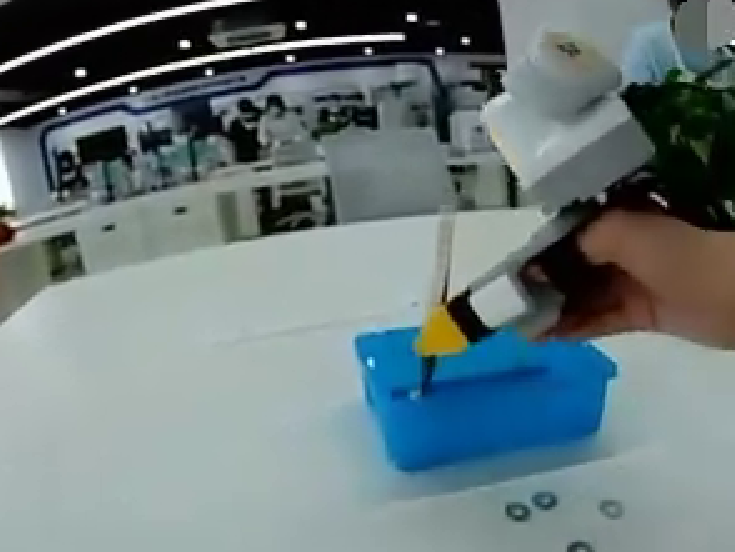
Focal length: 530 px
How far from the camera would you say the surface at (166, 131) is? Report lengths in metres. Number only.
5.31

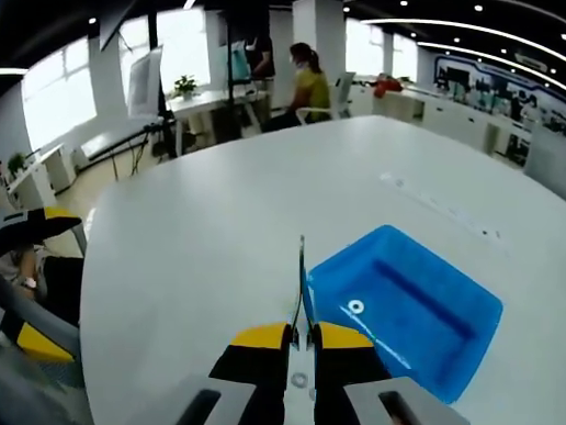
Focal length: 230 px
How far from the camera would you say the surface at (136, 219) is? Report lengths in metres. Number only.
0.38

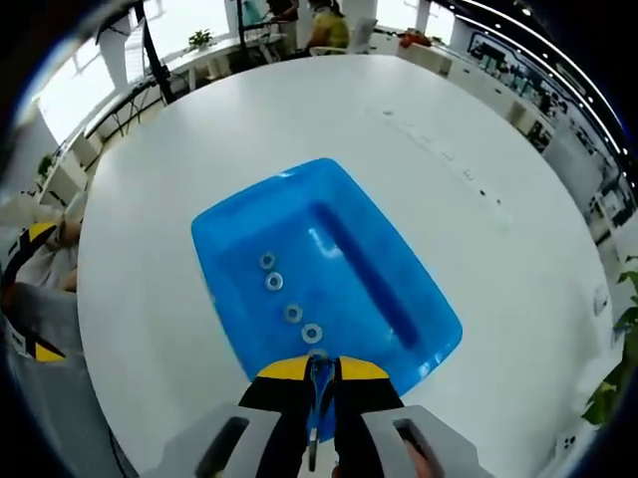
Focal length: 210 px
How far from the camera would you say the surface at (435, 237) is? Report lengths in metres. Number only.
0.19

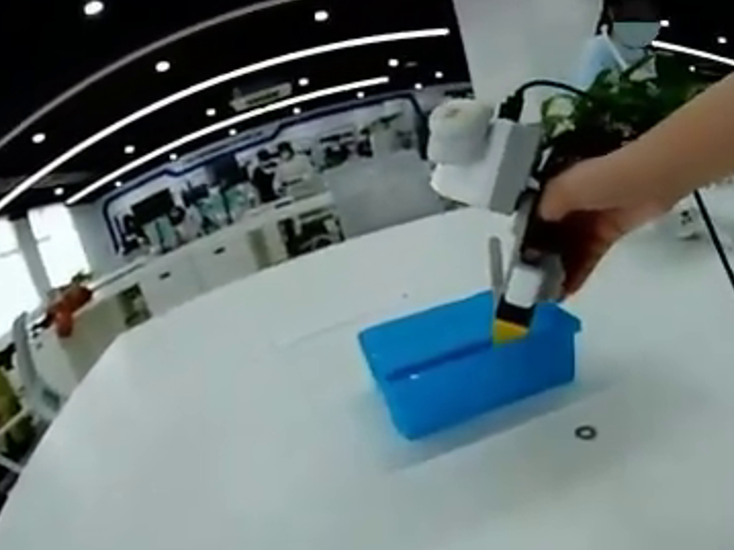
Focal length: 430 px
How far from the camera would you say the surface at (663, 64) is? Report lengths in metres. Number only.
0.54

